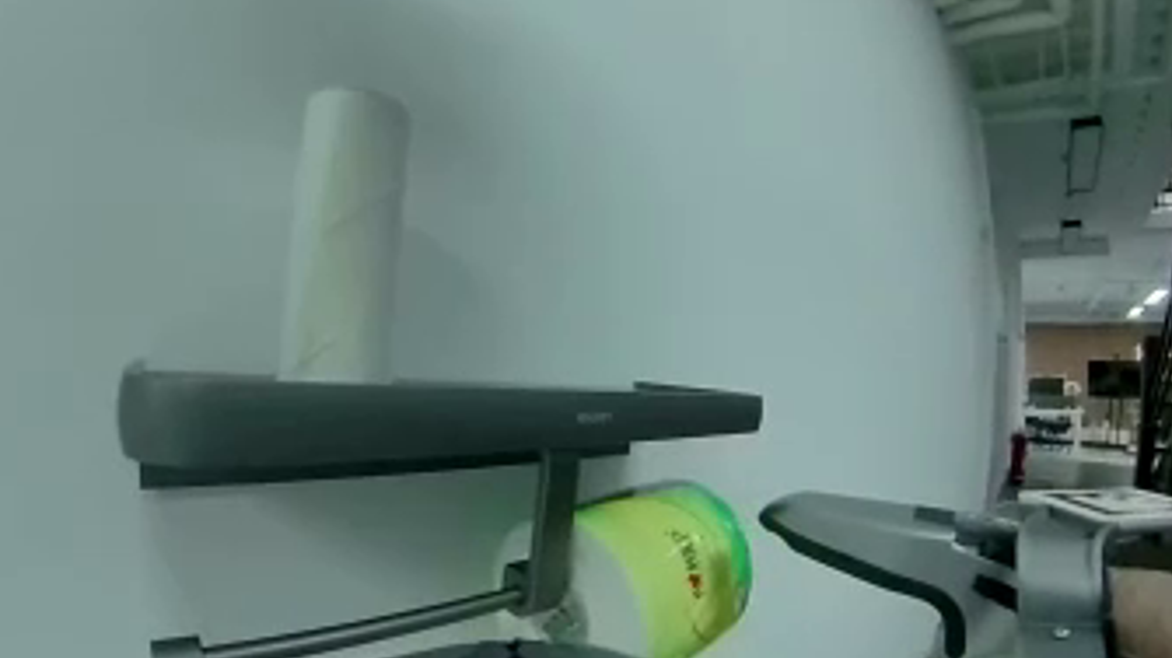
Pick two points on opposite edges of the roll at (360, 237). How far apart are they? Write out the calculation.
Actual size ≈ 3.6 cm
Edge pixels: (293, 232), (401, 240)
Size in pixels = √((401 - 293)² + (240 - 232)²) = 108 px
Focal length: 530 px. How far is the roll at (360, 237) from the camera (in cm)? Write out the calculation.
Distance from the camera = focal length · actual size / size in pixels = 530 · 3.6 / 108 = 17.7 cm
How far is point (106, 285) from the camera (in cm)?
16.4
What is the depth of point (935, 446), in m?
1.03
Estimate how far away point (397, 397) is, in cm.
14.2
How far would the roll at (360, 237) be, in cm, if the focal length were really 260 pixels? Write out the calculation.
Distance from the camera = focal length · actual size / size in pixels = 260 · 3.6 / 108 = 8.7 cm
